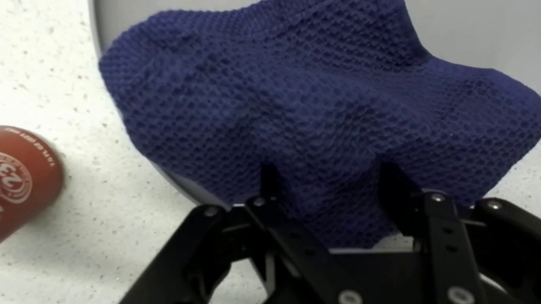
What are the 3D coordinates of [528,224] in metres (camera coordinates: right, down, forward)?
(0.086, 0.026, 0.104)

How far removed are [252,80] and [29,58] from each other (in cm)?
13.2

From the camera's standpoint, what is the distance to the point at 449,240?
3.45 inches

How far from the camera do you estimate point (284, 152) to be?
0.464 feet

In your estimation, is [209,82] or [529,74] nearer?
[209,82]

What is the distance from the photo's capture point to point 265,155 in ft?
0.477

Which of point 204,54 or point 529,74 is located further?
point 529,74

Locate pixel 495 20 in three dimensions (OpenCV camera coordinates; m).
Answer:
(0.131, -0.076, 0.182)

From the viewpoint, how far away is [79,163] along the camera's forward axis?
0.191 meters

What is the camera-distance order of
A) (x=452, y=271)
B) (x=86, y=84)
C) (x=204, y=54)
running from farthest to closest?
(x=86, y=84) > (x=204, y=54) > (x=452, y=271)

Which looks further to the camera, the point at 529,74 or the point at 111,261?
the point at 111,261

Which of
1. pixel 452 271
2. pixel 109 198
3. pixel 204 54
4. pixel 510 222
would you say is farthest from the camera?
pixel 109 198

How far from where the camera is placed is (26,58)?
0.171 meters

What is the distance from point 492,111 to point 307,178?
94 millimetres

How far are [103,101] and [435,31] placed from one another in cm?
19.9

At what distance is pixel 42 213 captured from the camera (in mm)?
198

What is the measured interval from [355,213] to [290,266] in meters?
0.079

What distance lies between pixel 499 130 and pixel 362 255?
101 millimetres

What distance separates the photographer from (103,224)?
8.03 inches

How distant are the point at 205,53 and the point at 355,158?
0.083m

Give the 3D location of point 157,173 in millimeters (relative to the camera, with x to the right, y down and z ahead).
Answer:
(-74, 16, 197)

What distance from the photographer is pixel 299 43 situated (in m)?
0.155

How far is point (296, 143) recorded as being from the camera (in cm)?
13.8
